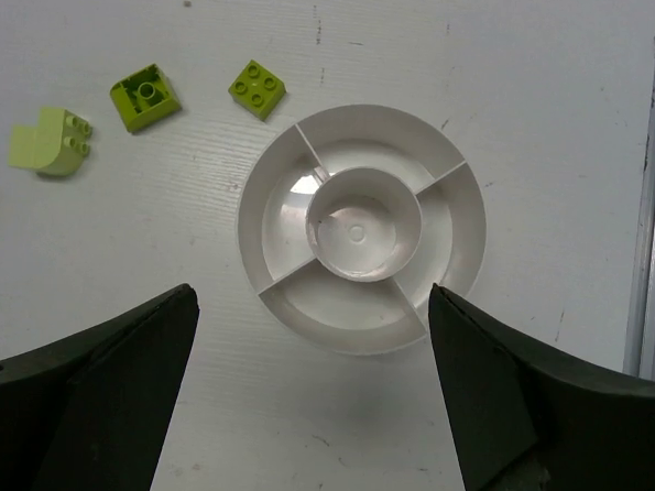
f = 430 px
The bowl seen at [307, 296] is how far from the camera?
32.8 cm
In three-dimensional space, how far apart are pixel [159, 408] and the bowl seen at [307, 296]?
21.1 cm
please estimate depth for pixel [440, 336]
13.5 cm
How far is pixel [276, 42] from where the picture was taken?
35.4 cm
